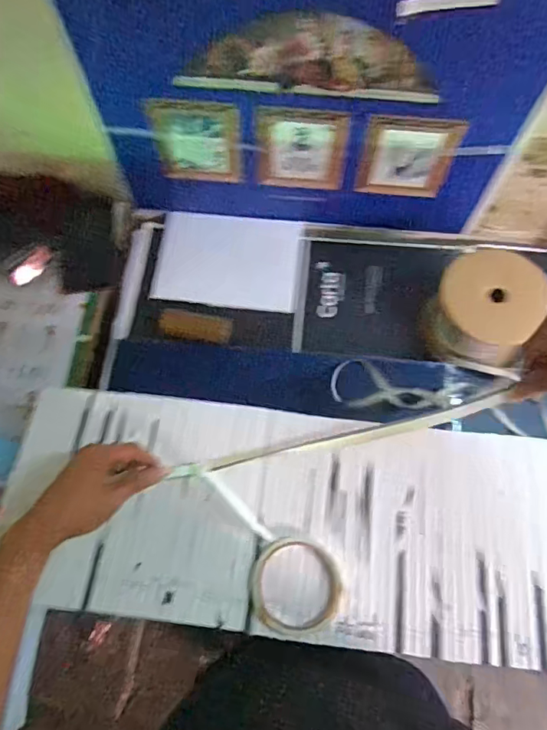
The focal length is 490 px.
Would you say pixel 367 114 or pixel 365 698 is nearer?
pixel 365 698

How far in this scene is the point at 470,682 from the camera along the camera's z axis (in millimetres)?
1313

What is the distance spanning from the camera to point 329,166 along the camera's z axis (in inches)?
29.39

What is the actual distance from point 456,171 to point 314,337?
326 millimetres

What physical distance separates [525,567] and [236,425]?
1.115 ft

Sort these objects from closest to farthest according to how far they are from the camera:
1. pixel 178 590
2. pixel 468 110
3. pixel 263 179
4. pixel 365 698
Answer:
pixel 178 590 < pixel 365 698 < pixel 468 110 < pixel 263 179

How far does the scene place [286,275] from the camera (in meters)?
0.839

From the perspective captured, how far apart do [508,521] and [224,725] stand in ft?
1.312

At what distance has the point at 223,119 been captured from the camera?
26.91 inches

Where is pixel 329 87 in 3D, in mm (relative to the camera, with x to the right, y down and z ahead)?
(69, -343, 609)

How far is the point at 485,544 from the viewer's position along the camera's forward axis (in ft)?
1.701

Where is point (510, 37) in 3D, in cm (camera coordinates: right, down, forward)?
(26.0, -35.8, 54.0)

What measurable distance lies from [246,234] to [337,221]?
164 mm

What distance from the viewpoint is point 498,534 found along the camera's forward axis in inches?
20.60

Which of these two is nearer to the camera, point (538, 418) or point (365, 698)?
point (365, 698)

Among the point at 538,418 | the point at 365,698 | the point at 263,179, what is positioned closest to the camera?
the point at 365,698

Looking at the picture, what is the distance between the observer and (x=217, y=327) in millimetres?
794

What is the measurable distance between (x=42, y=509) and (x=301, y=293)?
528mm

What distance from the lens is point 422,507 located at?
0.533 m

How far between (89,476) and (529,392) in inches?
15.49

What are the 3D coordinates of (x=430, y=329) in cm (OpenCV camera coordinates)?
(24.9, -5.7, 78.3)

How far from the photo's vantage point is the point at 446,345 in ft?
2.506

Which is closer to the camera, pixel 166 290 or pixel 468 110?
pixel 468 110
